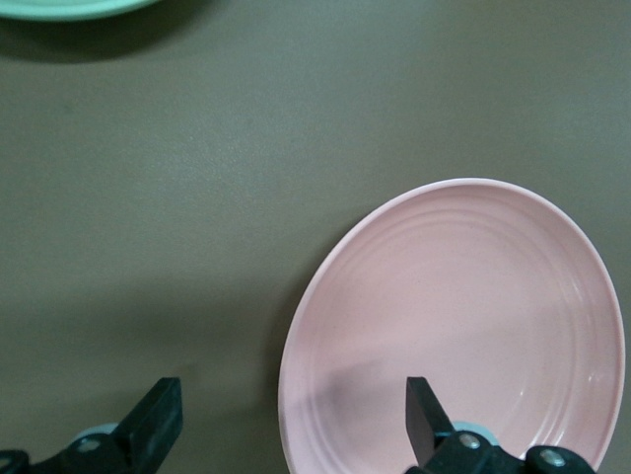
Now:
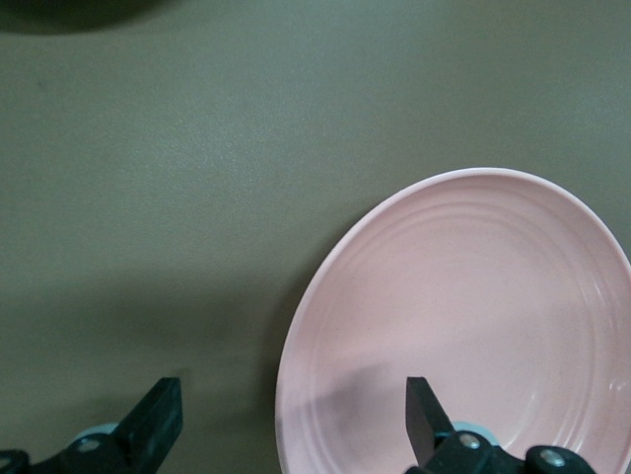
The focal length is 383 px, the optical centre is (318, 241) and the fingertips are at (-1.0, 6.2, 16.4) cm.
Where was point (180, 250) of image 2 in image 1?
[191, 255]
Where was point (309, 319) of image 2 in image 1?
[308, 317]
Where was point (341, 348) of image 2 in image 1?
[339, 344]
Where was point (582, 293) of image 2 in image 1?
[562, 293]
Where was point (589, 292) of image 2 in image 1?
[568, 292]
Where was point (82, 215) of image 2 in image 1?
[103, 224]
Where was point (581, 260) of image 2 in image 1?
[560, 262]
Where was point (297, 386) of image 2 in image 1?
[298, 381]
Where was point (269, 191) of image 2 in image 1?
[272, 200]
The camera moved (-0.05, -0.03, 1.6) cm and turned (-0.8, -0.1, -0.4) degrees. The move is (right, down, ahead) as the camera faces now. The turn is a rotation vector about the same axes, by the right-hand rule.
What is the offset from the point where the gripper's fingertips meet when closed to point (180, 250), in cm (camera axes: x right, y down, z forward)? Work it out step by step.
Match in image 1: (191, 255)
Lens distortion: small
With the camera's turn undone = (191, 255) rotated by (0.8, 0.1, 0.4) degrees = (192, 249)
Disparity in x = 192 - 180 = 12 px
Pixels from centre = 192 - 318 = -126 px
Depth = (focal length * move right - pixels from centre * move ahead) / disparity = (383 * (-0.05) - (-126) * 1.6) / 12 = (-19.15 - (-201.6)) / 12 = 182.45 / 12 = 15.2 cm
Right of the camera = (x - centre x) * depth / focal length = (180 - 318) * 15.2 / 383 = -5.5 cm
Down from the camera = (y - centre y) * depth / focal length = (250 - 241) * 15.2 / 383 = 0.4 cm
From the fingertips = (right, down, depth) - fingertips = (-5.5, 0.4, 15.2) - (-1.0, 6.2, 16.4) = (-4.5, -5.8, -1.2) cm
Between the fingers? no
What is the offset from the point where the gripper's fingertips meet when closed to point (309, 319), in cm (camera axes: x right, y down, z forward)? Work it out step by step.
Match in image 1: (308, 317)
Lens distortion: small
With the camera's turn undone = (308, 317) rotated by (0.8, 0.1, 0.4) degrees = (308, 311)
Disparity in y = 311 - 319 = -8 px, too small to triangulate
Depth ≈ 15.5 cm
Right of the camera = (x - centre x) * depth / focal length = (309 - 318) * 15.5 / 383 = -0.4 cm
Down from the camera = (y - centre y) * depth / focal length = (319 - 241) * 15.5 / 383 = 3.2 cm
From the fingertips = (right, down, depth) - fingertips = (-0.4, 3.2, 15.5) - (-1.0, 6.2, 16.4) = (0.6, -3.0, -0.9) cm
Between the fingers? no
